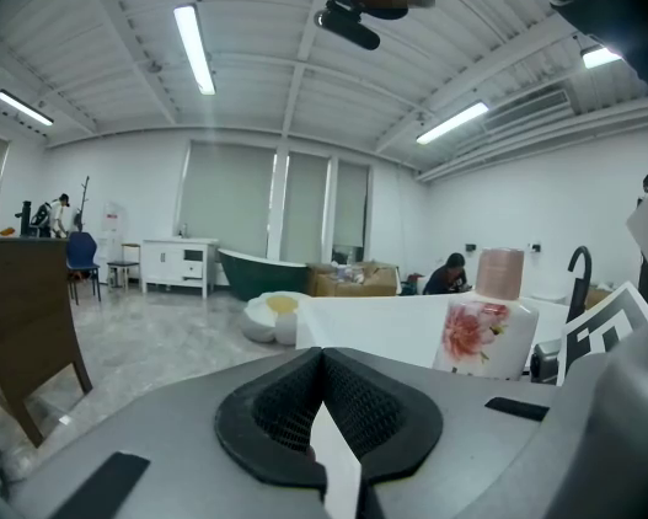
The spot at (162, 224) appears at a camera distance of 2.3 m.
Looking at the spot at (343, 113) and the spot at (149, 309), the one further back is the spot at (343, 113).
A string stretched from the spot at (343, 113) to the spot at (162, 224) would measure 3.2 m.
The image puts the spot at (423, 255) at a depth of 3.7 m.
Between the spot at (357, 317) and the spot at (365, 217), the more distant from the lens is the spot at (365, 217).
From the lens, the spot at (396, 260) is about 3.5 m away.
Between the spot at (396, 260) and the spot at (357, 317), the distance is 3.1 m.
